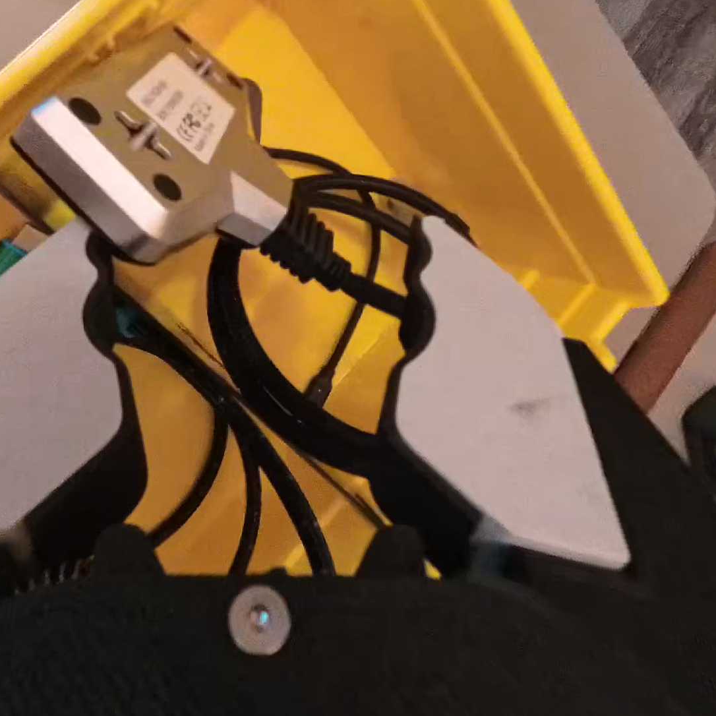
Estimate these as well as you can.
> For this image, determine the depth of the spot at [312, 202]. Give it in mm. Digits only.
227
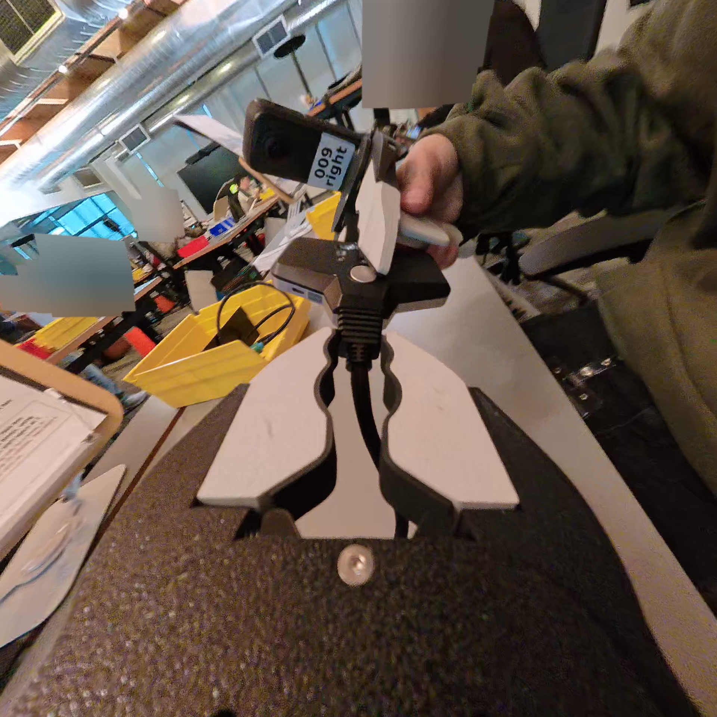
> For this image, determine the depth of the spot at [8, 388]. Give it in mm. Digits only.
385
